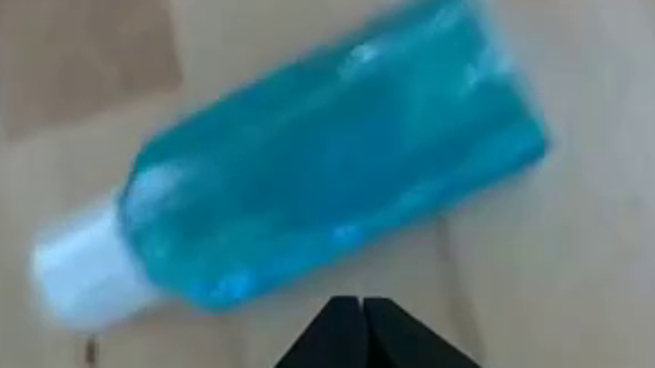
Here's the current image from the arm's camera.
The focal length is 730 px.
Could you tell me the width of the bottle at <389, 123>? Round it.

0.03 meters

